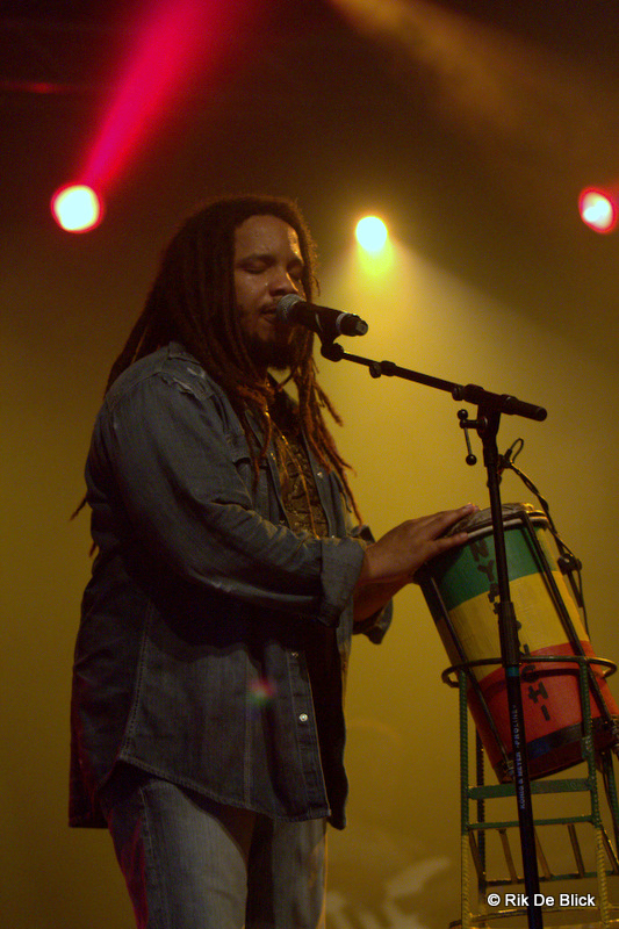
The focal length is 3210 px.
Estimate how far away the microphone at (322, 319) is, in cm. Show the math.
Opposite edges: (276, 305), (365, 334)
Actual span across the view ≈ 15.3 cm
Span in the image = √((365 − 276)² + (334 − 305)²) = 94 px
Distance from the camera = focal length × actual span / span in the image = 3210 × 15.3 / 94 = 522.5 cm
